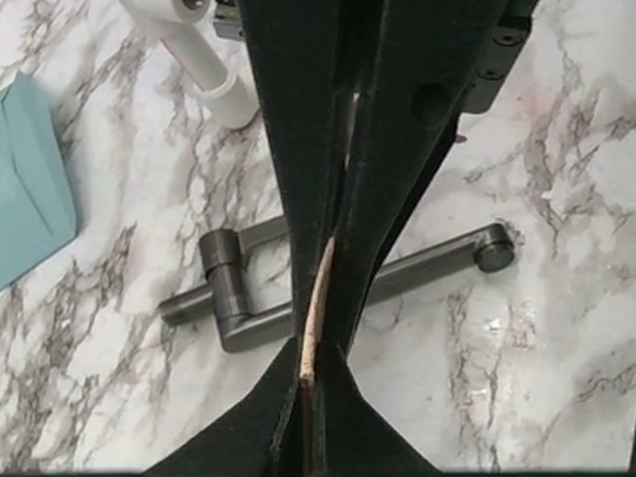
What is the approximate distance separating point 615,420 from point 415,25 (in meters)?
0.317

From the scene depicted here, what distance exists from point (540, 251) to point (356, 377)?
13.9 centimetres

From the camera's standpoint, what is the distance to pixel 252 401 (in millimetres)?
110

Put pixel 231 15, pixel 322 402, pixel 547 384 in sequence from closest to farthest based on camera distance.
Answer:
pixel 322 402
pixel 231 15
pixel 547 384

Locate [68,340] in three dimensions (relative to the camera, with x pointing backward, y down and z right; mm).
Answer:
(-523, 76, -184)

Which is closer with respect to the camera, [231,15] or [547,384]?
[231,15]

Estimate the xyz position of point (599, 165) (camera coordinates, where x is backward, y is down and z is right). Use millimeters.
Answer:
(-443, -47, 180)

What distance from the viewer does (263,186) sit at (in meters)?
0.527

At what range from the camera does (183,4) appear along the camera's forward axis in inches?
16.66

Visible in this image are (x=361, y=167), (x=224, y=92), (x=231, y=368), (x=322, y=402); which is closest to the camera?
(x=322, y=402)

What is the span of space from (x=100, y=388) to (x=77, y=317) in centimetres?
6.6

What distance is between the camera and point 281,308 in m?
0.443

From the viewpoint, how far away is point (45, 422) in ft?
1.623

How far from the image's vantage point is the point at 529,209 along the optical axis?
0.444 metres

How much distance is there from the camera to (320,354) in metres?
0.137

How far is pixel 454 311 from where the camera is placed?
0.429 m

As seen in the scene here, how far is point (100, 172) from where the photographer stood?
0.594 meters

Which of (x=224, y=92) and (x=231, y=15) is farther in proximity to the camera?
(x=224, y=92)

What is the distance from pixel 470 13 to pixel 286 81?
37 millimetres

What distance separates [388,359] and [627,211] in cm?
17.3

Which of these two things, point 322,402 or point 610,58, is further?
point 610,58

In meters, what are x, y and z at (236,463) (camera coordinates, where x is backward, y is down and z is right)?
(-0.084, 0.027, -0.010)

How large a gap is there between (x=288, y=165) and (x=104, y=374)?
39.5 cm
